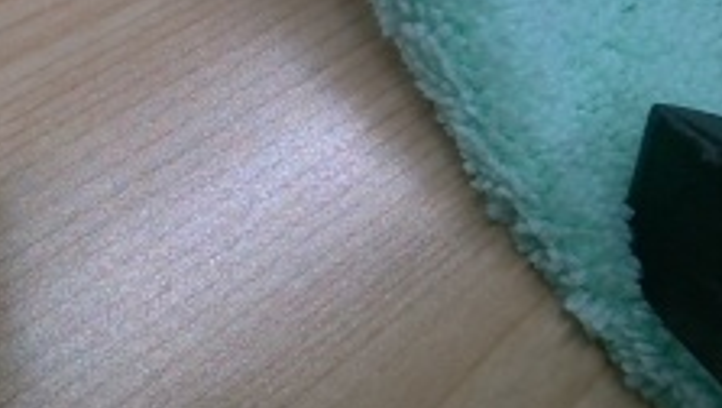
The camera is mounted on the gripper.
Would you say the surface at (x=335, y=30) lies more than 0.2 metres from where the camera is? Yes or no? No.
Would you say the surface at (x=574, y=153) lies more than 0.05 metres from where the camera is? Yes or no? Yes.
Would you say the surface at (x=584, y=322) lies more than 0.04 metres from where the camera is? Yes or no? Yes.
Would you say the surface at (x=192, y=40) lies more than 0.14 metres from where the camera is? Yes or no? No.
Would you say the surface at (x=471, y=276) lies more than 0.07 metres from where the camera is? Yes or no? Yes.
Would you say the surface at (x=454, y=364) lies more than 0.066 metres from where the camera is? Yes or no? Yes.
